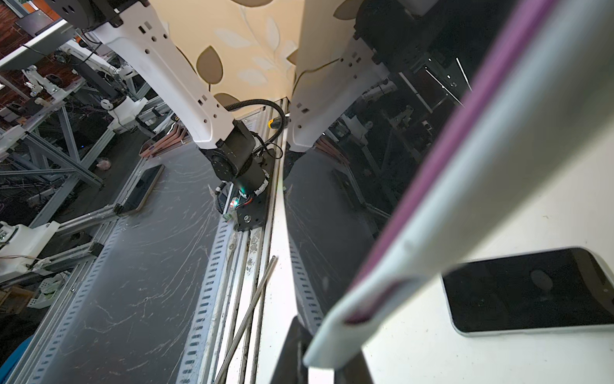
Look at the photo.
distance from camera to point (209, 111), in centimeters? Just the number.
42.2
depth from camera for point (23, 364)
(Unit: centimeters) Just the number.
57.3
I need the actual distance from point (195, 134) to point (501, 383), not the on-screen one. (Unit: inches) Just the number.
19.1
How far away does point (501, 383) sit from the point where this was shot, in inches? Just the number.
9.7
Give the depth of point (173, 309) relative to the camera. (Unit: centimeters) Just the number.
47.8
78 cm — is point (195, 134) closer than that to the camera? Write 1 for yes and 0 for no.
1
